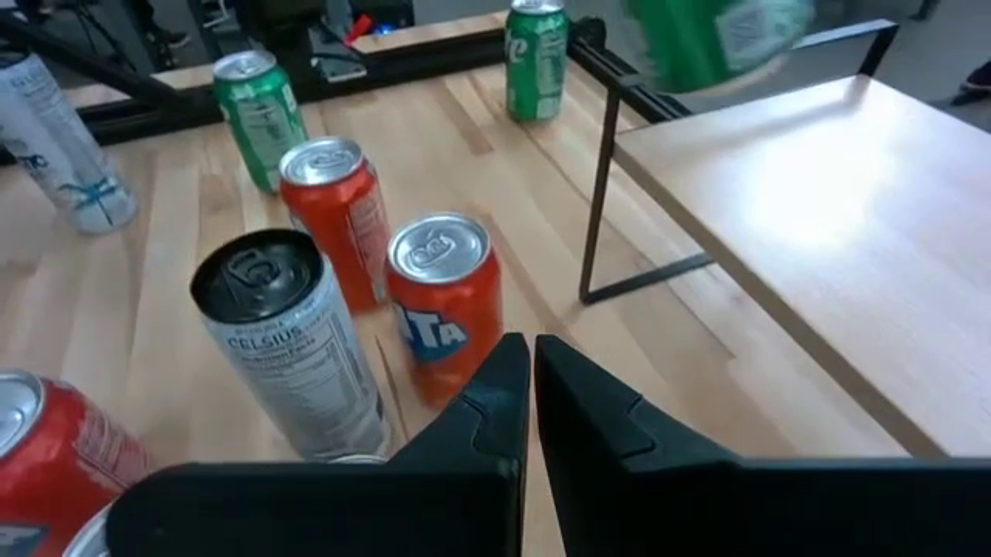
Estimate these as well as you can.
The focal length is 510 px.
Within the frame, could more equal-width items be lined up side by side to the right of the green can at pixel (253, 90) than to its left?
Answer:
Yes
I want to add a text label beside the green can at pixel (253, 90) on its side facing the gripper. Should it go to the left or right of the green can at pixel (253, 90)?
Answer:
Right
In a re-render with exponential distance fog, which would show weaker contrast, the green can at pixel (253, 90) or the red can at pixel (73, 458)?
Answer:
The green can
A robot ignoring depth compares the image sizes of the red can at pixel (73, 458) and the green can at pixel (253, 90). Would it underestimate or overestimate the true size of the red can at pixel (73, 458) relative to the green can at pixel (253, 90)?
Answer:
Overestimate
